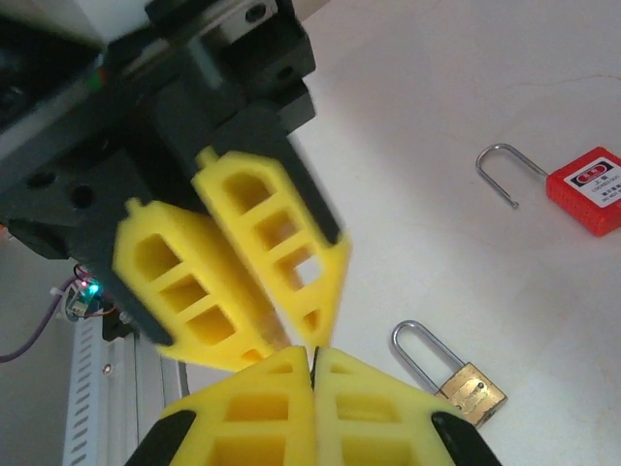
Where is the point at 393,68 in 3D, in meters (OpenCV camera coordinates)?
(0.092, -0.179, 0.412)

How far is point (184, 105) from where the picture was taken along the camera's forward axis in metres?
0.09

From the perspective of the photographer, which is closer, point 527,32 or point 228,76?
point 228,76

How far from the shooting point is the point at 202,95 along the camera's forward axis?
3.54 inches

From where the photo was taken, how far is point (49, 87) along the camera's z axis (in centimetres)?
9.3

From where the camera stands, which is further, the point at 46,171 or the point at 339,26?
the point at 339,26

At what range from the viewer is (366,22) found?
0.49 metres

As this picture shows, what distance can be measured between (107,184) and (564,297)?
24.3 centimetres

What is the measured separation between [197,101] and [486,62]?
0.35 m

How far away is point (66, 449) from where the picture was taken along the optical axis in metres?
0.34

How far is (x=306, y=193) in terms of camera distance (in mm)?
96

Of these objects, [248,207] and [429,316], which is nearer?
[248,207]

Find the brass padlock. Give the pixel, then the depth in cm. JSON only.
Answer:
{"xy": [471, 390], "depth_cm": 20.8}

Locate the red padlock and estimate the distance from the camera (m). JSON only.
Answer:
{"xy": [589, 189], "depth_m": 0.228}

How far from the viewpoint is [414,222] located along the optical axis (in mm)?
297

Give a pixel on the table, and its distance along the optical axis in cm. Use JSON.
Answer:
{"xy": [437, 107], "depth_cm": 35.2}

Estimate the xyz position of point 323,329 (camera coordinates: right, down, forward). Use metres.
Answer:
(0.004, 0.026, 0.103)

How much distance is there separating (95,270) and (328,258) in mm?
60

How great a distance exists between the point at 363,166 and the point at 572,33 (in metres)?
0.21

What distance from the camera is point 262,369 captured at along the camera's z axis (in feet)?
0.26
